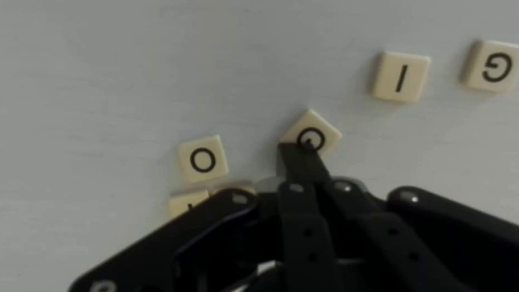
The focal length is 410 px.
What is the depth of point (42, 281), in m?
0.200
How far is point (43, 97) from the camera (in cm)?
16.6
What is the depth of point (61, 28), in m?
0.156
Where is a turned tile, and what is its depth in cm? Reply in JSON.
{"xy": [316, 129], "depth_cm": 16.9}
